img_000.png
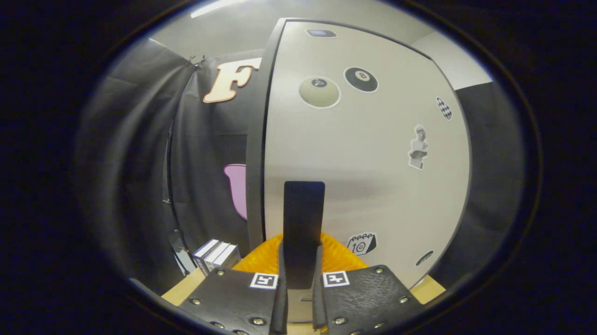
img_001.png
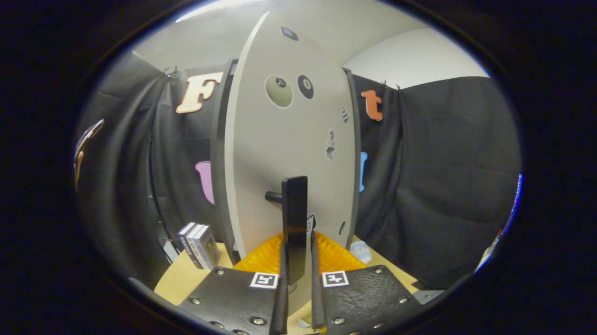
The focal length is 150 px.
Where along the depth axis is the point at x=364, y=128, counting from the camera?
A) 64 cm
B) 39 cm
A) 64 cm
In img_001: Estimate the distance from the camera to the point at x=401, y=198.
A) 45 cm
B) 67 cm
B) 67 cm
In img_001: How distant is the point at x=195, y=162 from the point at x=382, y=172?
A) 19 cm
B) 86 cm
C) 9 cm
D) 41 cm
B) 86 cm
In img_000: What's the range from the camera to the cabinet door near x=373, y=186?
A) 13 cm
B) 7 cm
A) 13 cm
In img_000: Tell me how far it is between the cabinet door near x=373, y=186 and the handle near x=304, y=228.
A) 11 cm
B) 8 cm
B) 8 cm
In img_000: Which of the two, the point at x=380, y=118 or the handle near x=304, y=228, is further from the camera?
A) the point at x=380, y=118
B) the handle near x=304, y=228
A) the point at x=380, y=118
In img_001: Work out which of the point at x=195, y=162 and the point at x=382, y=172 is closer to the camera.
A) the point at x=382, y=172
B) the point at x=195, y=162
B) the point at x=195, y=162
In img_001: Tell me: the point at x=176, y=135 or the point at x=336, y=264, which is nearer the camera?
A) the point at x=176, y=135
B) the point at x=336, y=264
B) the point at x=336, y=264
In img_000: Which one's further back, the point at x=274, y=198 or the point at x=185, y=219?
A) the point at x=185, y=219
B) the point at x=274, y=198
A) the point at x=185, y=219
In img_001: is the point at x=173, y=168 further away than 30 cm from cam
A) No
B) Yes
B) Yes
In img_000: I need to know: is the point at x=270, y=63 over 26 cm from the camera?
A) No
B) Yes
A) No
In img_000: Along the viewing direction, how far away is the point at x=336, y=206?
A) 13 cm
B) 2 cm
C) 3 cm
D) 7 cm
A) 13 cm
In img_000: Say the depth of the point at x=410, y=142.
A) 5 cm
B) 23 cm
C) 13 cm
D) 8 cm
C) 13 cm
